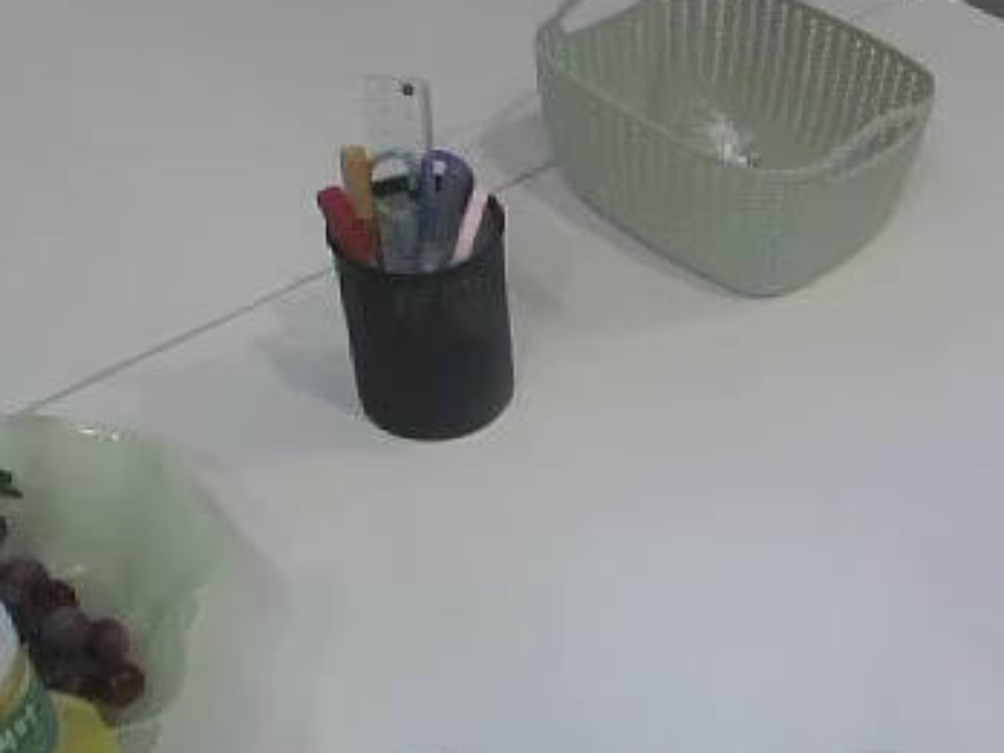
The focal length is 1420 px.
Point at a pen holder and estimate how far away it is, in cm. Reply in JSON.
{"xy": [428, 333], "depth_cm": 66.1}
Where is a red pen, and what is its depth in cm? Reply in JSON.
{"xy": [350, 232], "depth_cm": 65.8}
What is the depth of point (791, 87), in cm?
85.7
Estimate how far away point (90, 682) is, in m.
0.549
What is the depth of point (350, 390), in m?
0.731
